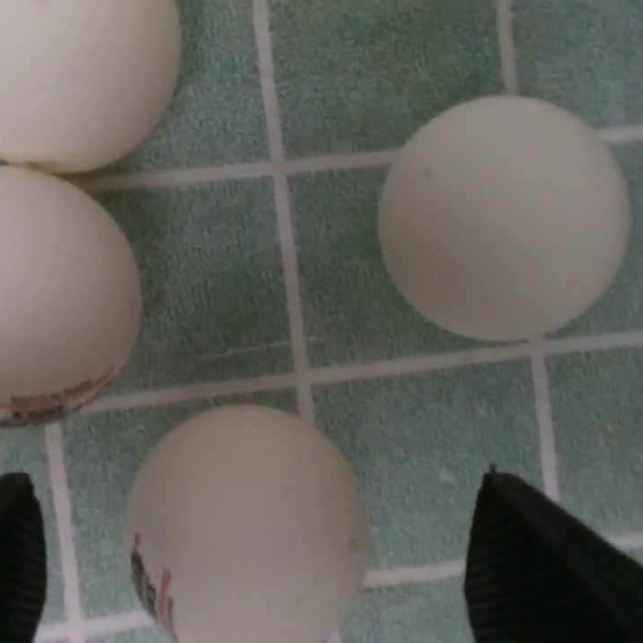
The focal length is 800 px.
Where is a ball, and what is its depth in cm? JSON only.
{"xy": [505, 202], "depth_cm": 12.6}
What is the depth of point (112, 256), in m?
0.124
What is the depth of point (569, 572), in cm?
8.8
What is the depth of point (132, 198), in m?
0.148
